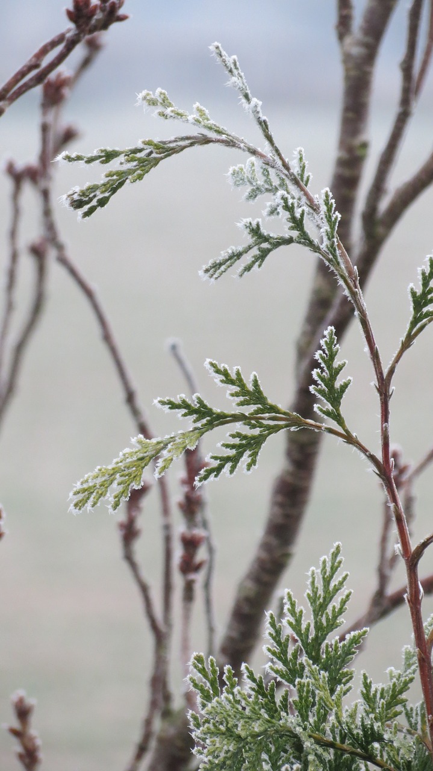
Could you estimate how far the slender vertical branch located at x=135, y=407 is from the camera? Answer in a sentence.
The estimated depth of the slender vertical branch located at x=135, y=407 from the camera is 20.6 in.
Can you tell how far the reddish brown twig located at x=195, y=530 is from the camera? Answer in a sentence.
From the viewpoint of this photo, the reddish brown twig located at x=195, y=530 is 19.5 in away.
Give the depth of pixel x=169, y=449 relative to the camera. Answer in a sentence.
The distance between the camera and pixel x=169, y=449 comes out to 12.0 in.
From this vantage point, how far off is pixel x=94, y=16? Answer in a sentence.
The camera is separated from pixel x=94, y=16 by 13.4 in.
